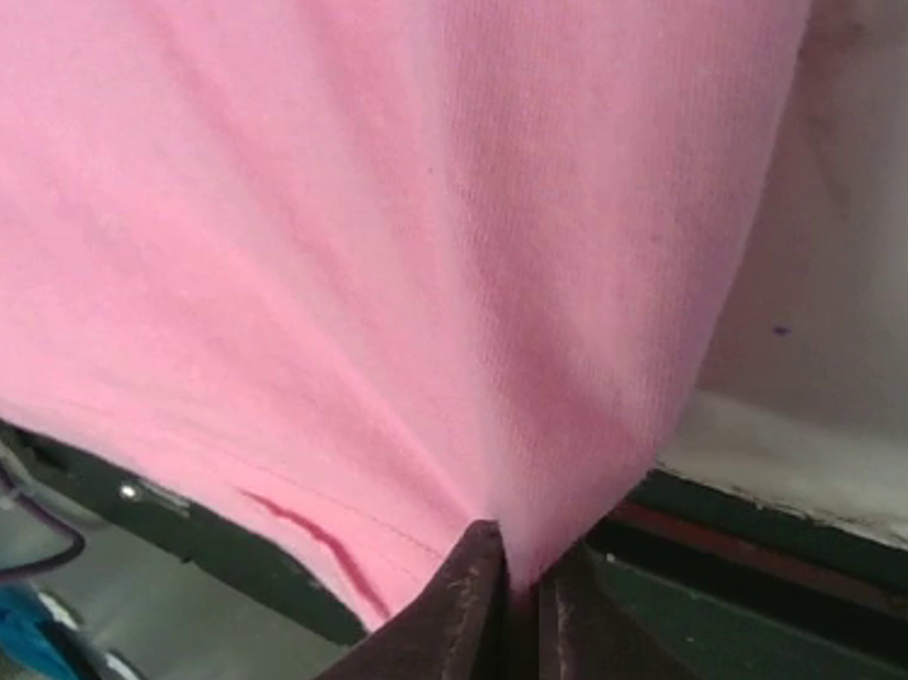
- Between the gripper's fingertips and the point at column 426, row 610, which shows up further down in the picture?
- In the picture, the point at column 426, row 610 appears further down.
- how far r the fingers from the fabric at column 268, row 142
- Something like 89 mm.
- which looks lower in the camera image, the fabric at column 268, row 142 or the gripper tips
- In the camera image, the gripper tips appear lower than the fabric at column 268, row 142.
